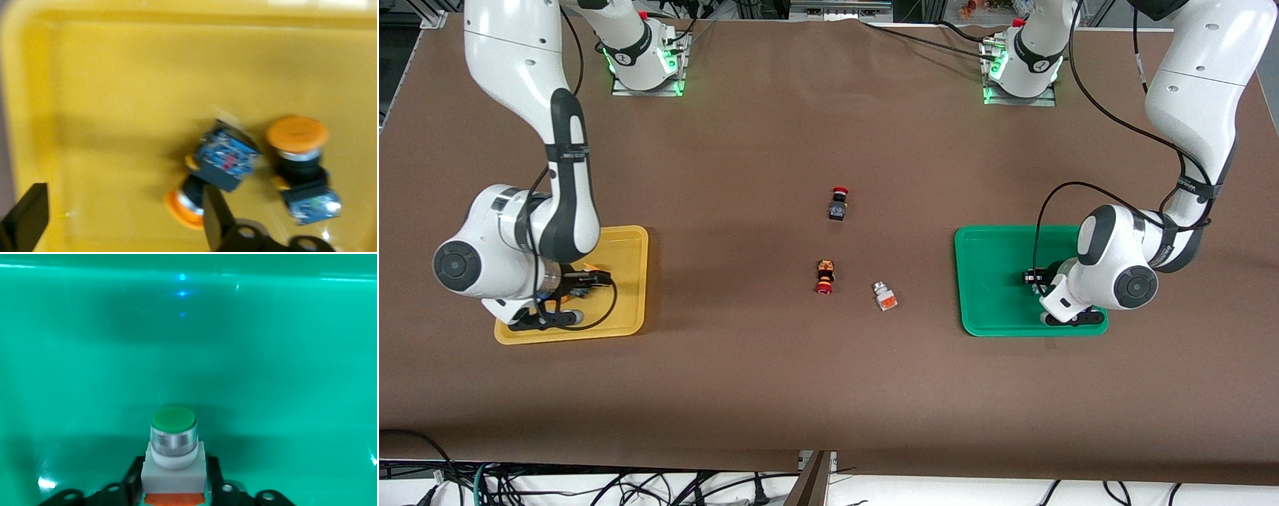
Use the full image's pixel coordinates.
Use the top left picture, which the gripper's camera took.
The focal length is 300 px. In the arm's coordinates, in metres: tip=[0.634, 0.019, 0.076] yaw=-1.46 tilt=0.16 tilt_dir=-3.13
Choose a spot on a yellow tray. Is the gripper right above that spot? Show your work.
Yellow tray: at (100, 92)
Where the gripper would land: (135, 132)
Offset right in the image: about -0.026 m
Offset up in the image: about 0.034 m
Image right, in the arm's axes = (cos(yaw), sin(yaw)) = (cos(-1.46), sin(-1.46)) = (0.111, -0.994)
Image up, in the arm's axes = (-sin(yaw), cos(yaw)) = (0.994, 0.111)
Move = offset right * image right + offset up * image up = -0.026 * (0.111, -0.994) + 0.034 * (0.994, 0.111) = (0.031, 0.030) m
New position = tip + move = (0.634, 0.019) + (0.031, 0.030) = (0.665, 0.049) m
Length of the move = sqrt(0.031^2 + 0.030^2) = 0.043 m
Lined up (within 0.02 m)? 0.043 >= 0.02, so no
